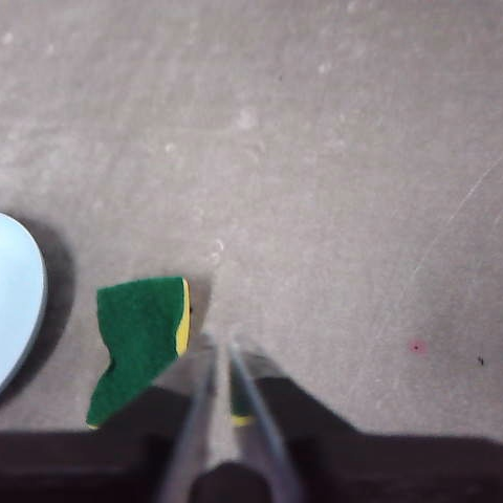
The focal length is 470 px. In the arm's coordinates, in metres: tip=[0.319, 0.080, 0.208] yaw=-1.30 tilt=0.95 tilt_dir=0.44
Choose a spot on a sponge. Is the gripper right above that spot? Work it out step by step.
Sponge: at (144, 314)
Where the gripper would land: (290, 454)
Gap right in the picture ≈ -0.091 m
Gap up in the picture ≈ 0.086 m
Picture right, in the arm's axes = (cos(yaw), sin(yaw)) = (cos(-1.30), sin(-1.30)) = (0.267, -0.964)
Picture up, in the arm's axes = (-sin(yaw), cos(yaw)) = (0.964, 0.267)
Move = gap right · picture right + gap up · picture up = -0.091 · (0.267, -0.964) + 0.086 · (0.964, 0.267) = (0.059, 0.111) m
Target = tip + move = (0.319, 0.080) + (0.059, 0.111) = (0.378, 0.191) m
Distance to move = √(0.059² + 0.111²) = 0.126 m
Lined up (within 0.02 m)? 0.126 ≥ 0.02, so no
